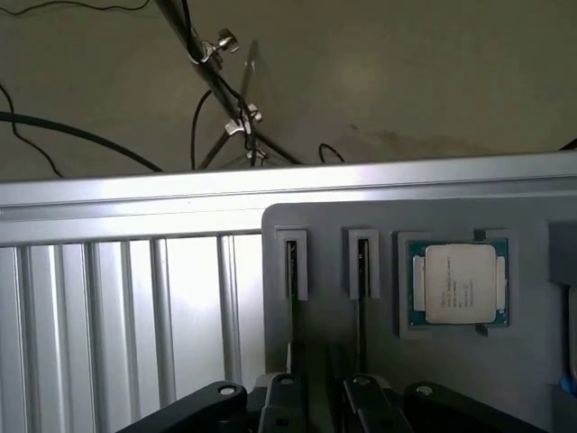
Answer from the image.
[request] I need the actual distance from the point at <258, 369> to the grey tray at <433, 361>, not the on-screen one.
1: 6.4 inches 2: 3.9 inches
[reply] 2
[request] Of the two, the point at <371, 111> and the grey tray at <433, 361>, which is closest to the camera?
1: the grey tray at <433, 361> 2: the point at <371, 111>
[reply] 1
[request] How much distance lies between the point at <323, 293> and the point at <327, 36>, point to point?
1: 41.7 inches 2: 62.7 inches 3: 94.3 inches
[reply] 1
